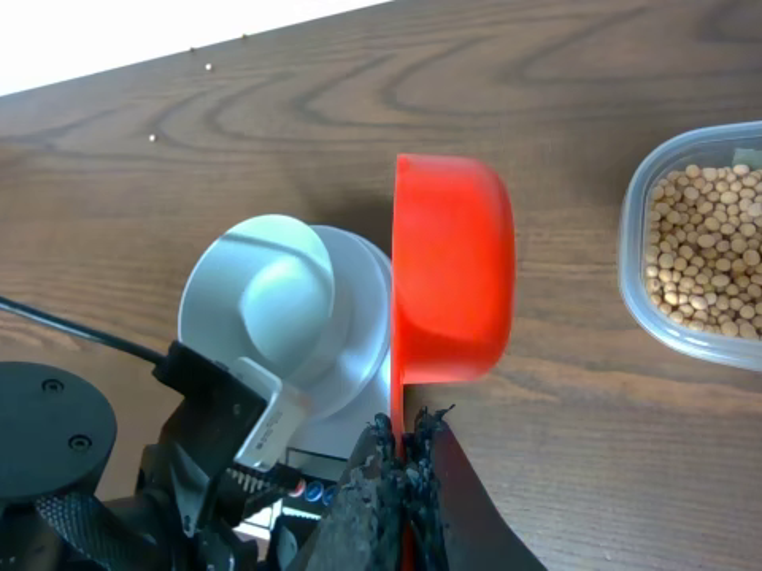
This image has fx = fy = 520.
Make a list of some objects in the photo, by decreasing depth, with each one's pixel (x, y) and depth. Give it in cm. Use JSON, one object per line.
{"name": "white cup", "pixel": [264, 302], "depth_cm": 37.5}
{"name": "white plate", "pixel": [359, 267], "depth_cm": 35.3}

